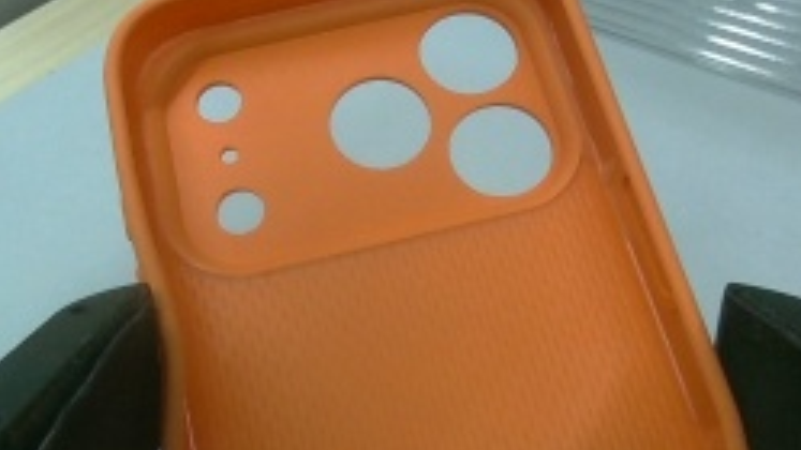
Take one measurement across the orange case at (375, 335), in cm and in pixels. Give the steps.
Real size: about 6.6 cm
Edges: (167, 366), (686, 289)
Apparent size = sqrt((686 - 167)^2 + (366 - 289)^2) = 525 px
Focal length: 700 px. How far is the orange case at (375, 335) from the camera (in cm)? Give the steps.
Depth = focal length * real size / apparent size = 700 * 6.6 / 525 = 8.8 cm
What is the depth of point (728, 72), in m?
0.262
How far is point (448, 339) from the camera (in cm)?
9.3
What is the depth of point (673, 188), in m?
0.231
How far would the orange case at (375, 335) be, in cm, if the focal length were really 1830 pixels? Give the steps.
Depth = focal length * real size / apparent size = 1830 * 6.6 / 525 = 23.0 cm
